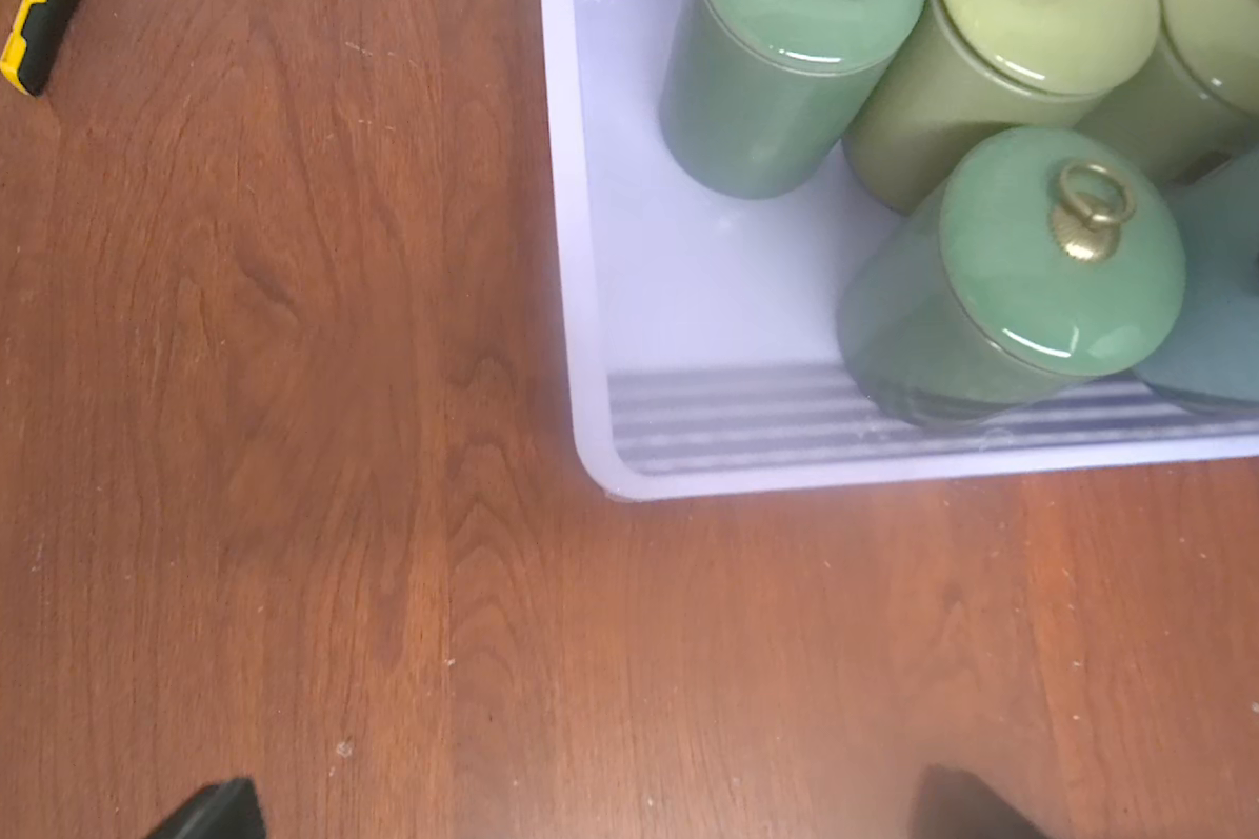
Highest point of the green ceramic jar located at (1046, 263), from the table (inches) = 3.9
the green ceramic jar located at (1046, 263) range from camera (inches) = 8.4
